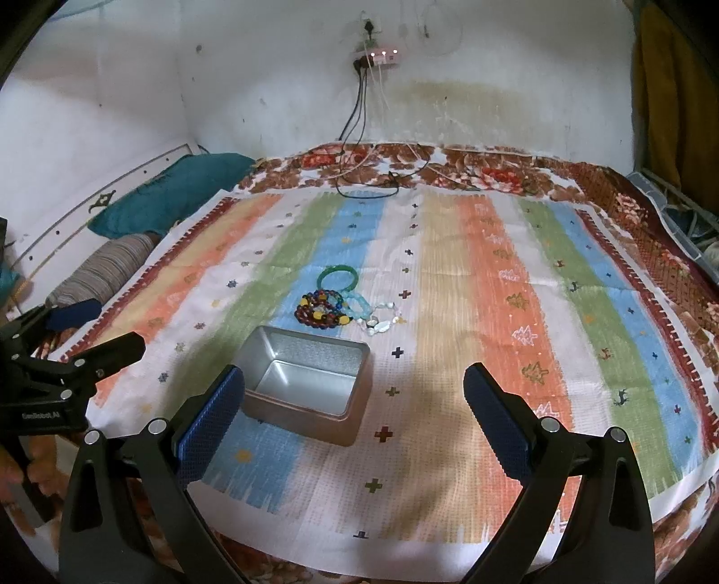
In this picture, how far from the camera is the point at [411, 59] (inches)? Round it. It's 29in away.
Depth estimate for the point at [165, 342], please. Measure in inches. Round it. Its depth is about 15in.
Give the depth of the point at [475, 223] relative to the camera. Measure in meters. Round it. 0.60m.
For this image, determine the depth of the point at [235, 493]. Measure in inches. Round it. Its depth is about 8in.
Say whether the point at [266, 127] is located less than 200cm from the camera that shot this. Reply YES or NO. YES.
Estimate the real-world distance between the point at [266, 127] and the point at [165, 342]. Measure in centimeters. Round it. Roughly 104cm in a straight line.
